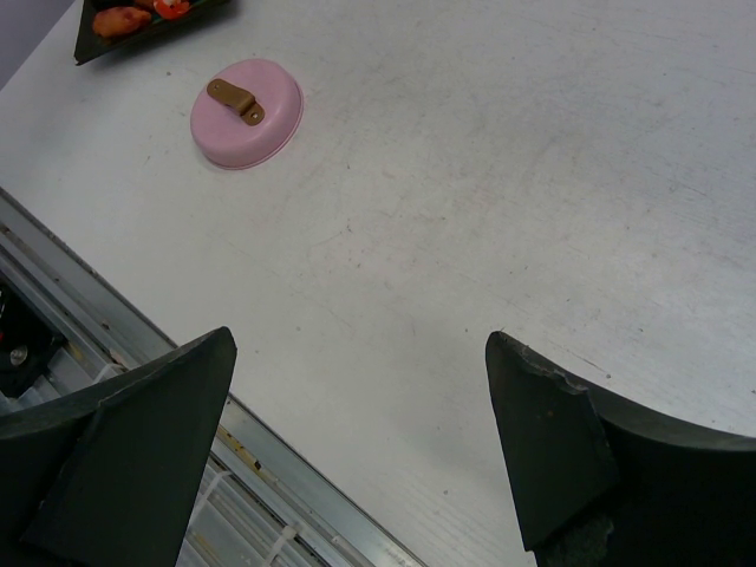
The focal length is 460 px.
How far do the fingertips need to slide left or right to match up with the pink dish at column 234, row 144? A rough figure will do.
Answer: It's 12 centimeters to the left.
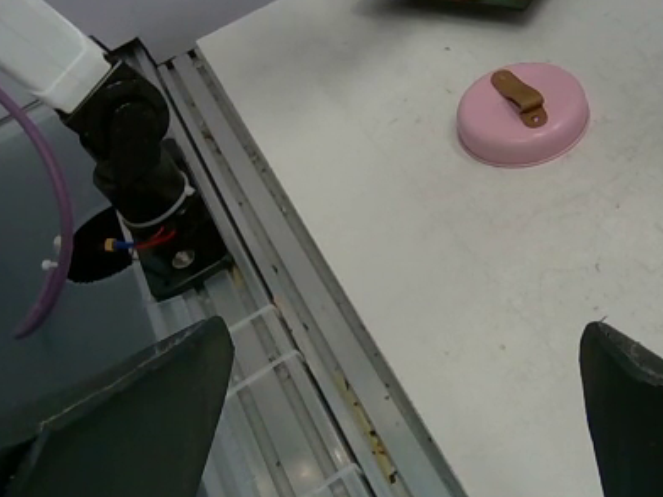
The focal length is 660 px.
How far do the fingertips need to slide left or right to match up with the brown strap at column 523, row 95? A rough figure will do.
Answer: It's 8 centimeters to the right.
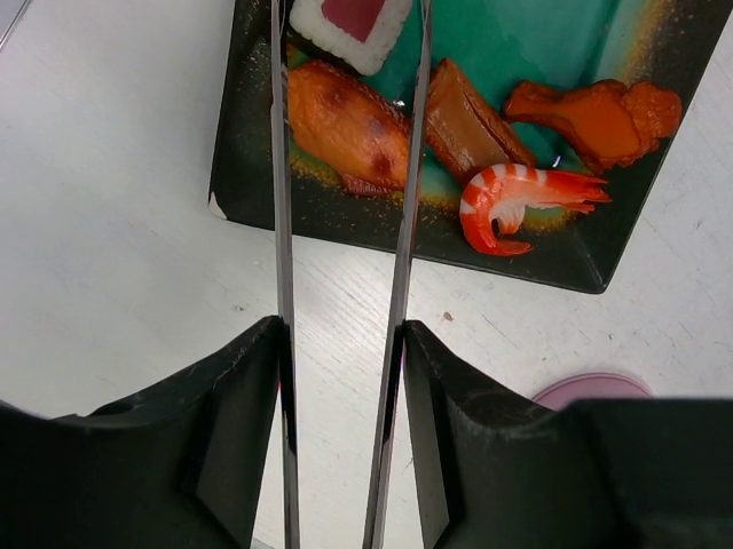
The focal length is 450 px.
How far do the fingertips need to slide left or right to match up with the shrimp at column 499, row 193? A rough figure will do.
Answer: It's 7 centimeters to the right.
